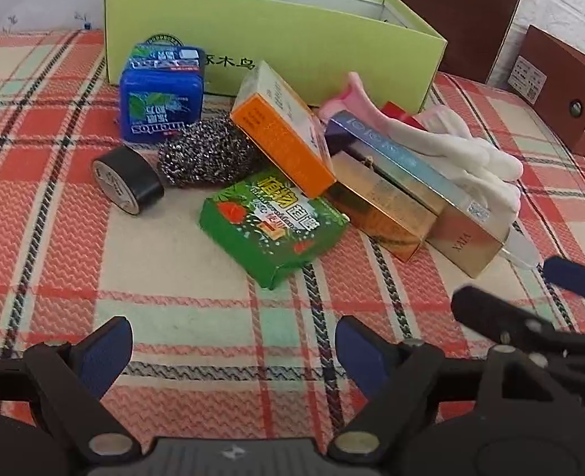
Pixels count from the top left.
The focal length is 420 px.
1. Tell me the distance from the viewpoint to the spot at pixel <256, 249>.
0.21 meters
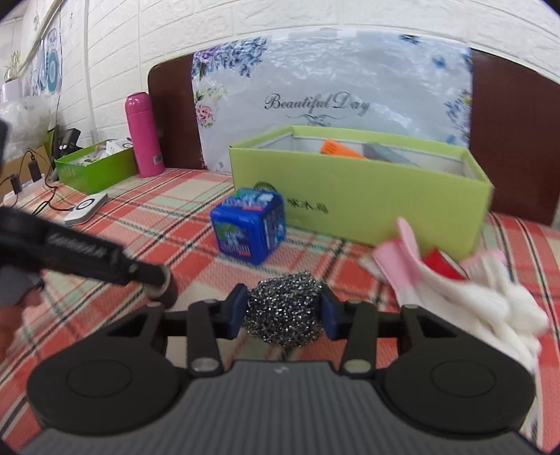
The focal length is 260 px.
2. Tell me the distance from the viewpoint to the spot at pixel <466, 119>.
0.28 meters
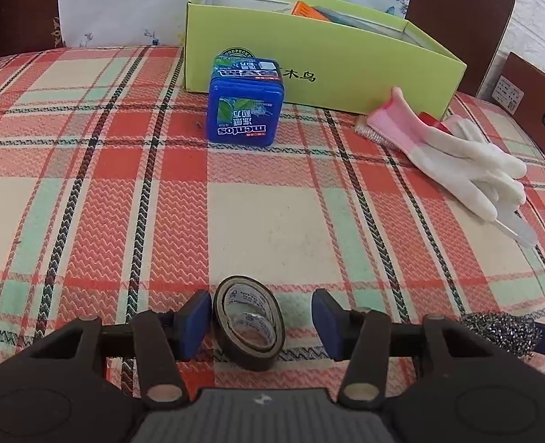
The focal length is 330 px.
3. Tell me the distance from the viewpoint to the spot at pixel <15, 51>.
0.33 meters
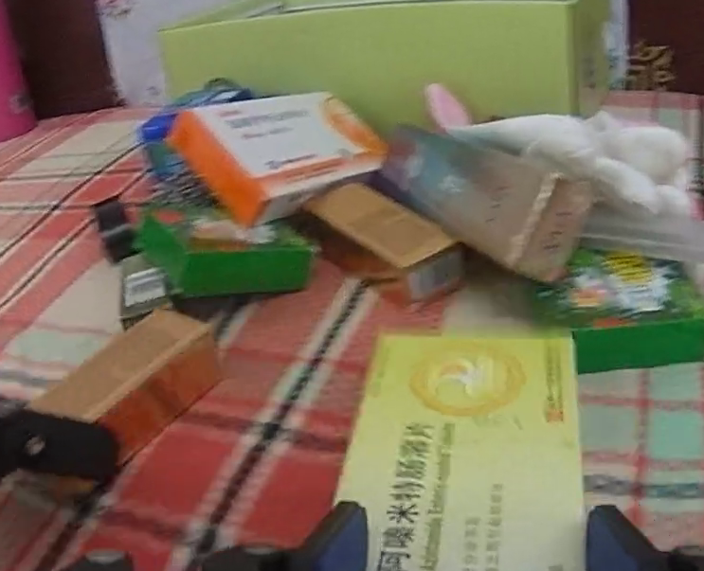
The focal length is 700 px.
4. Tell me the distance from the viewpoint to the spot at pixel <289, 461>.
0.22 meters
